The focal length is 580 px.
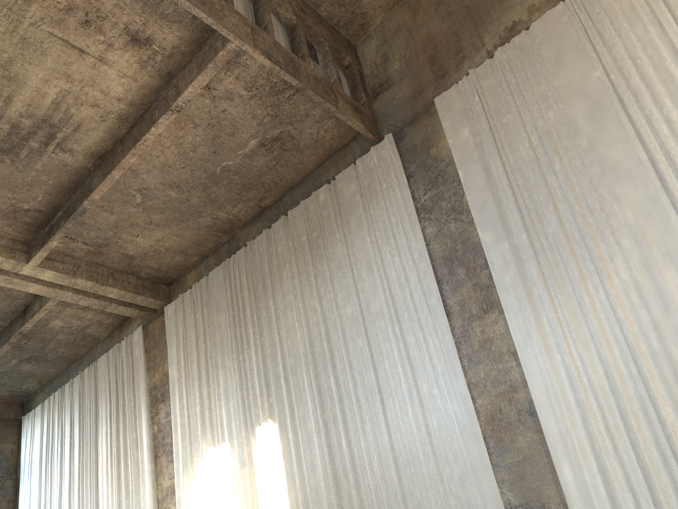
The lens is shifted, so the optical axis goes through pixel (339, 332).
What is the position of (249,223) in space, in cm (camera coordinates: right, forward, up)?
(-211, 1376, 260)

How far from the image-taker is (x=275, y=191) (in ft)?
42.5

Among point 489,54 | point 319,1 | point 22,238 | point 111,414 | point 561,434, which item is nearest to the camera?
point 561,434

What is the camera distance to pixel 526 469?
26.7 ft

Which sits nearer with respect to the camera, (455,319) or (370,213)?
(455,319)

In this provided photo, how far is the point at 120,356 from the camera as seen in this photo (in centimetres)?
1634

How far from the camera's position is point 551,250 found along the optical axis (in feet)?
27.6

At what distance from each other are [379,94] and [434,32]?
58.8 inches

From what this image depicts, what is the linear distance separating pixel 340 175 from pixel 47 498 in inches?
525

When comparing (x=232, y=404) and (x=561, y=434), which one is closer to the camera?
(x=561, y=434)

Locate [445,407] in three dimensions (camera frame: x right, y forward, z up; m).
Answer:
(1.66, 9.03, -1.15)

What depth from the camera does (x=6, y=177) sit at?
36.7ft

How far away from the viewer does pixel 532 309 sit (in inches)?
330

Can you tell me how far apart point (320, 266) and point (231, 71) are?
12.5ft

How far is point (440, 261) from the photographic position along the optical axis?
985 cm

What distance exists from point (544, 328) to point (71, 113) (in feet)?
28.4

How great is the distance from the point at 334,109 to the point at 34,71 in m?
4.91

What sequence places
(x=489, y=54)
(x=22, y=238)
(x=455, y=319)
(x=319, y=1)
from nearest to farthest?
(x=455, y=319)
(x=489, y=54)
(x=319, y=1)
(x=22, y=238)

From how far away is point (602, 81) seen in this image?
8374 millimetres

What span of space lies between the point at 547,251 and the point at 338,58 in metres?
6.43

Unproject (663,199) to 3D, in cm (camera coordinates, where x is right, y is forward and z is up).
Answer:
(418, 750, 173)

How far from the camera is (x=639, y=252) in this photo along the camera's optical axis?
7555 mm

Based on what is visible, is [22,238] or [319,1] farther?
[22,238]
